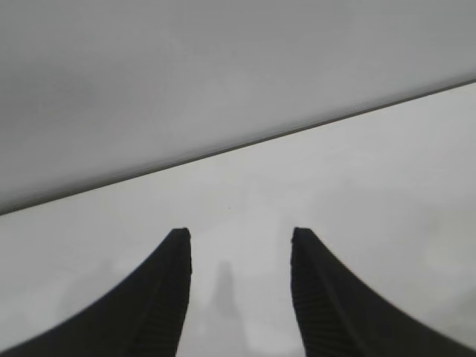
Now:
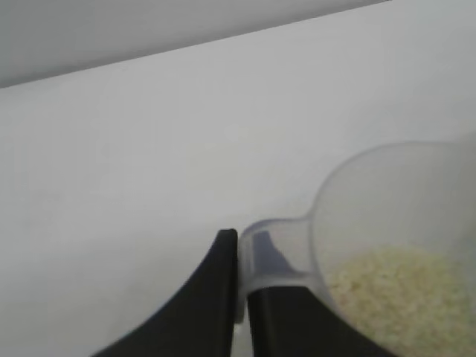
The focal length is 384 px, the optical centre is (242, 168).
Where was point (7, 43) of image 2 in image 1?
out of view
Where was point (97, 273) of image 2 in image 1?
out of view
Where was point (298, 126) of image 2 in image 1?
[249, 334]
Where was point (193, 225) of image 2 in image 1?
out of view
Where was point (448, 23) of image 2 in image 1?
[420, 152]
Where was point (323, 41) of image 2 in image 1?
[288, 166]
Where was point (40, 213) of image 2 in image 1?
out of view
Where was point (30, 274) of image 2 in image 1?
out of view
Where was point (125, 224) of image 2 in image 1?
out of view
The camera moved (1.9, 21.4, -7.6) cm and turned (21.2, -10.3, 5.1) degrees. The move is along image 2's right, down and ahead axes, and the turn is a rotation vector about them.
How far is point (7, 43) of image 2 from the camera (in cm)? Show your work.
Match in image 1: out of view, so can't triangulate
Estimated depth ≈ 30.8 cm
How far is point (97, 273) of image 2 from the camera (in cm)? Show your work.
Match in image 1: out of view, so can't triangulate
Estimated depth ≈ 19.2 cm
